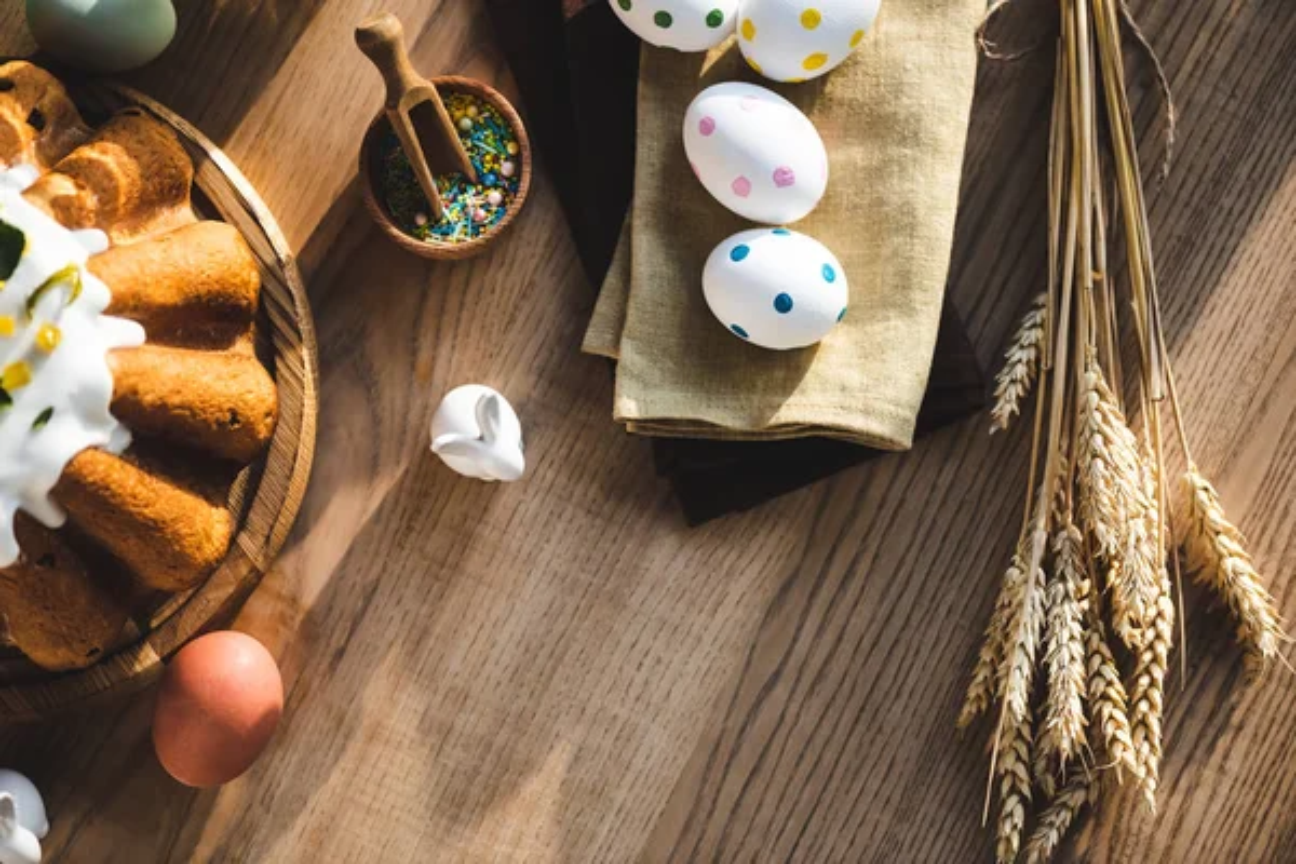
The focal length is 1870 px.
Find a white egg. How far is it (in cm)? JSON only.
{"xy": [754, 152], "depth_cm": 66.4}
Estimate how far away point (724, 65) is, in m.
0.706
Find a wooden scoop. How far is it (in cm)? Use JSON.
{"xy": [413, 109], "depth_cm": 70.2}
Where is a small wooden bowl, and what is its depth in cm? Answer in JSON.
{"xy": [385, 212], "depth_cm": 71.1}
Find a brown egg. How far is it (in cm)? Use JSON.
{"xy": [217, 709], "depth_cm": 68.8}
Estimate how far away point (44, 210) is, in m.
0.641
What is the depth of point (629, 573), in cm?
73.9
